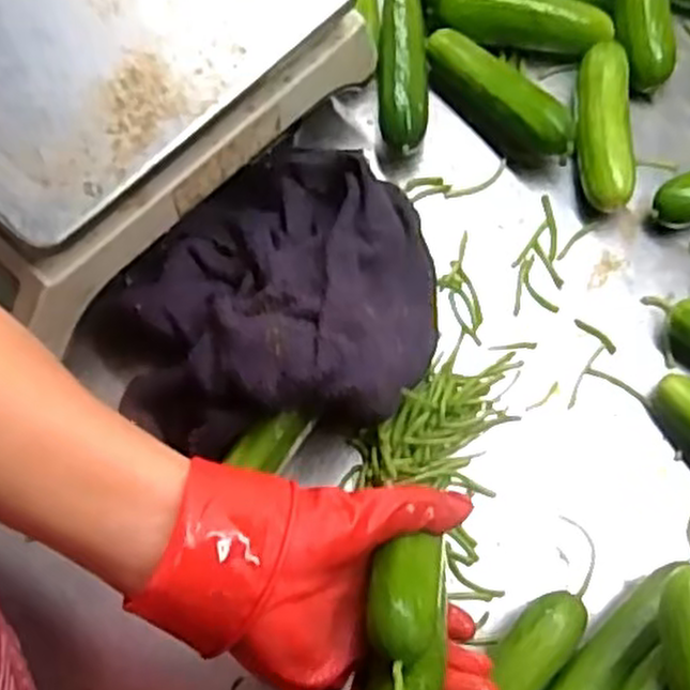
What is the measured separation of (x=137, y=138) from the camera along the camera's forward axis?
42.7 cm

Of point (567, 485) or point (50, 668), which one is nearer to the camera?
point (50, 668)

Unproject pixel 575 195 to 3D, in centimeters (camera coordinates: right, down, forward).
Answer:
(15.1, -9.3, 56.2)

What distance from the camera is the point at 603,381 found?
508 millimetres

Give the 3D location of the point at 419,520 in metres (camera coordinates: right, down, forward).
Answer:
(0.032, 0.077, 0.341)

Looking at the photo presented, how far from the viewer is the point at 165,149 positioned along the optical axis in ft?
1.402

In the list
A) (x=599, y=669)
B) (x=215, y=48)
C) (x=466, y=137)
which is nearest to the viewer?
(x=599, y=669)

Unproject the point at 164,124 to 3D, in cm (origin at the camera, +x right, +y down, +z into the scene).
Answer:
(-9.1, -10.6, 43.1)

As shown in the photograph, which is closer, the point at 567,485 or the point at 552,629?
the point at 552,629

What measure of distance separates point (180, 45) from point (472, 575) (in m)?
0.322

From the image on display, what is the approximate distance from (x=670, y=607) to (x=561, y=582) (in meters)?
0.083

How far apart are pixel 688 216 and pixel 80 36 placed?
370 mm

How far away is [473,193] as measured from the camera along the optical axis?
559mm

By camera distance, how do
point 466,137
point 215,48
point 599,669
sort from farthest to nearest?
point 466,137, point 215,48, point 599,669

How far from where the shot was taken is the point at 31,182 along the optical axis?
16.24 inches

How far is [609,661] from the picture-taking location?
0.405 m

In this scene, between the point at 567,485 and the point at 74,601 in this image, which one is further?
the point at 567,485

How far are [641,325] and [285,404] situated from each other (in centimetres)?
24.3

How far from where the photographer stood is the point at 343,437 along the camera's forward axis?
480 millimetres

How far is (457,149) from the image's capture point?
77.0 cm

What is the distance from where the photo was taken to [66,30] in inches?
17.58

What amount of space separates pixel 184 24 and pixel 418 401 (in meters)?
0.232

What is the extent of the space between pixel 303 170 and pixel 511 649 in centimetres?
30.2
